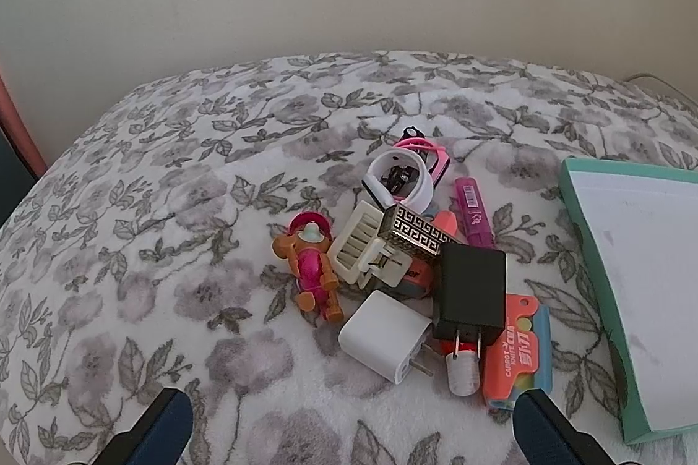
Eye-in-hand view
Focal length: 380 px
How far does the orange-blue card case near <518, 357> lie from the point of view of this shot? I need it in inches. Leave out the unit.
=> 7.8
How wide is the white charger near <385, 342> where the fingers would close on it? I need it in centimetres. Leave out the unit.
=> 4.5
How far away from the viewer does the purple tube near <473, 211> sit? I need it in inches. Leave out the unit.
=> 11.1
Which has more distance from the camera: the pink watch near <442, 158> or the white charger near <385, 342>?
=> pink watch
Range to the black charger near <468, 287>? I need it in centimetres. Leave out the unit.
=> 20.1
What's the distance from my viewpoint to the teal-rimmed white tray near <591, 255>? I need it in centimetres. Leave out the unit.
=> 23.3
